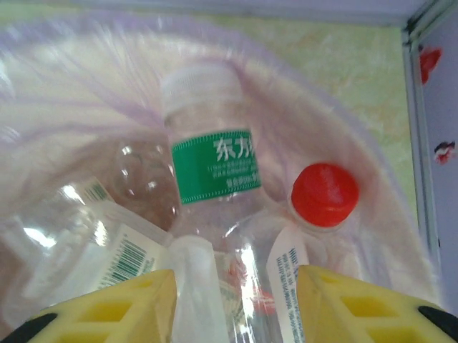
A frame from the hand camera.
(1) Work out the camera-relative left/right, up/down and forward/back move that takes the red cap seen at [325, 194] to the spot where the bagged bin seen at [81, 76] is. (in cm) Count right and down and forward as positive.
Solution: -11.8, -5.8, +1.0
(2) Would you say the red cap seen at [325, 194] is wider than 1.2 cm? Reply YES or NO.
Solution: YES
